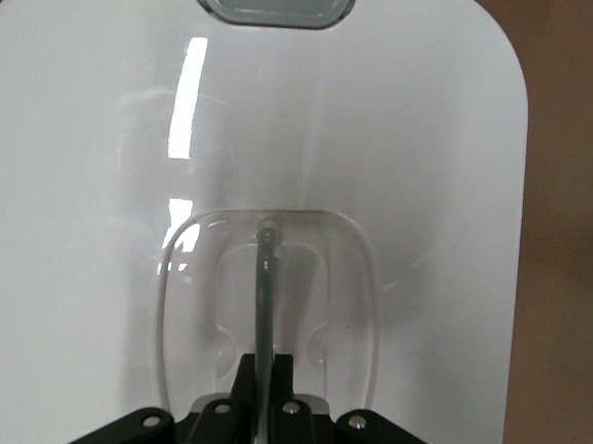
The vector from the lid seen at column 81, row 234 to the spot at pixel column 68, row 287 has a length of 0.027 m.
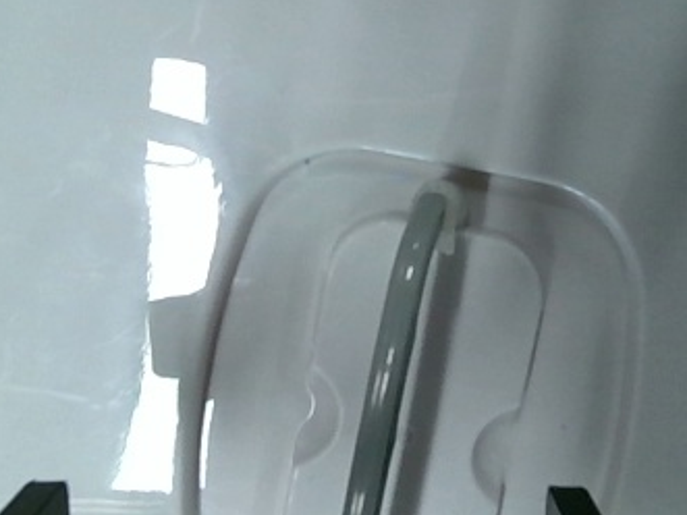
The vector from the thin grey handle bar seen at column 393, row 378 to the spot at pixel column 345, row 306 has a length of 0.021 m.
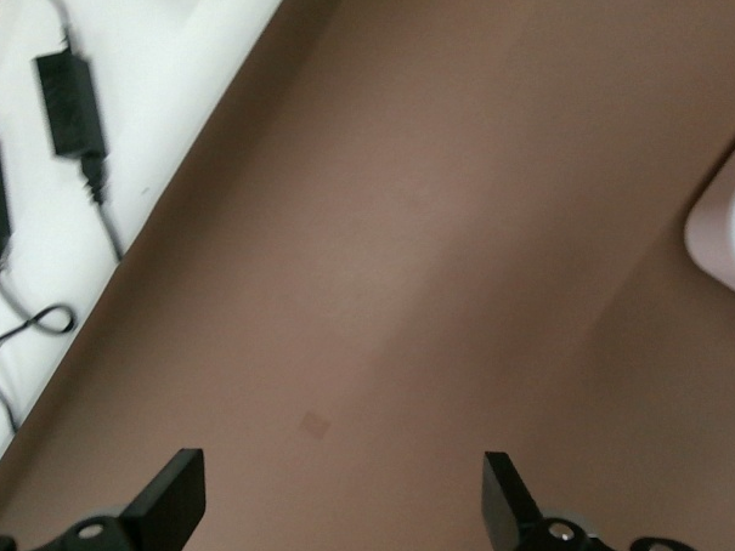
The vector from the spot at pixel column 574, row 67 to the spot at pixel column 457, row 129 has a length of 0.122 m.
